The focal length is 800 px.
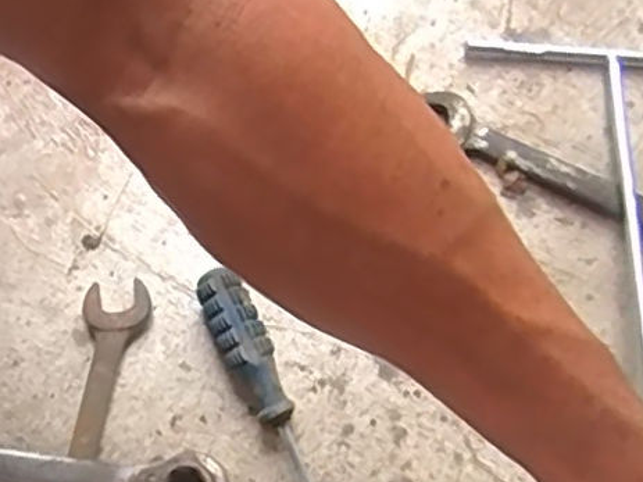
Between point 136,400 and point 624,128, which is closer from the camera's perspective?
point 136,400

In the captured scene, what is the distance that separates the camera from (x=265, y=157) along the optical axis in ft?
0.82

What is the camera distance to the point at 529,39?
54.5 cm

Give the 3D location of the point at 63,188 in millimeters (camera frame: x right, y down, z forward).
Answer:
(-166, -34, 503)

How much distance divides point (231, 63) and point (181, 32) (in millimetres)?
18

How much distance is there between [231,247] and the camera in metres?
0.28

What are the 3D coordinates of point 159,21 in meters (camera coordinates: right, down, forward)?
(-0.048, -0.065, 0.237)

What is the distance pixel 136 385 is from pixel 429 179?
0.27 m

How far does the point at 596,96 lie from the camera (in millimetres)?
540

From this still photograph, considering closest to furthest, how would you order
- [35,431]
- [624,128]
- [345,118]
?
[345,118]
[35,431]
[624,128]

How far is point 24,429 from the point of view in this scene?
1.452ft

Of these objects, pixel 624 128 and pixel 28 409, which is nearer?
pixel 28 409

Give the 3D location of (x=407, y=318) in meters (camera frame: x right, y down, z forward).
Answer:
(0.029, 0.027, 0.278)

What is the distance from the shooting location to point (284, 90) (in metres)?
0.24

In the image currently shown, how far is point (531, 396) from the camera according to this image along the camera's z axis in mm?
284

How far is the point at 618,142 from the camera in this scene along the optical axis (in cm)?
52.3

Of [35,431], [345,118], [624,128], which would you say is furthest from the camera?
[624,128]

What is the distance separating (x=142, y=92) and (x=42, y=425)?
270 mm

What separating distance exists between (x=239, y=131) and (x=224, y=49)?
0.03 m

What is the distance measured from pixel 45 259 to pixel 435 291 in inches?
11.73

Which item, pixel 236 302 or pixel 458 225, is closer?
pixel 458 225

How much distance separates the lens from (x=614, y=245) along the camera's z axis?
19.99 inches

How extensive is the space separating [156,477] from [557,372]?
0.726 feet
